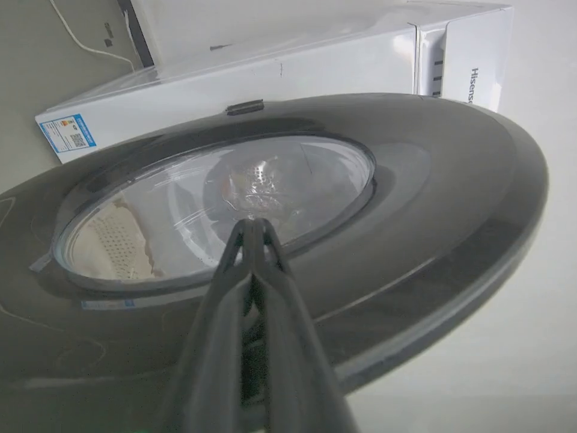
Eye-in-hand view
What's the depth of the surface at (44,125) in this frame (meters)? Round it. approximately 0.56 meters
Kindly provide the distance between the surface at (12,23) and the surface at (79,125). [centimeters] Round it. approximately 24 centimeters
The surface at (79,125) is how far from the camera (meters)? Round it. approximately 0.56 meters
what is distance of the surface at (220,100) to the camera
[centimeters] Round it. approximately 55 centimeters
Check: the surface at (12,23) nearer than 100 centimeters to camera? yes
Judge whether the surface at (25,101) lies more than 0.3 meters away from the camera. yes
